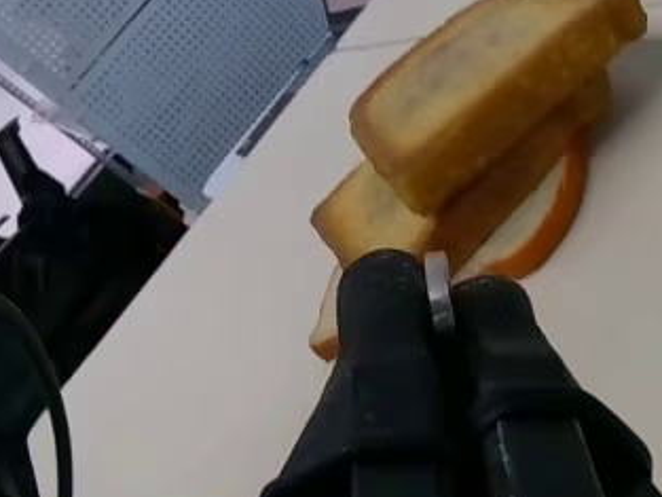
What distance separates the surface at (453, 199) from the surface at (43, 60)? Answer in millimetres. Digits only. 1300
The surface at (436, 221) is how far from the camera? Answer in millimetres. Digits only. 338
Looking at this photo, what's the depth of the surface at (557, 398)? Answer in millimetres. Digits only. 69
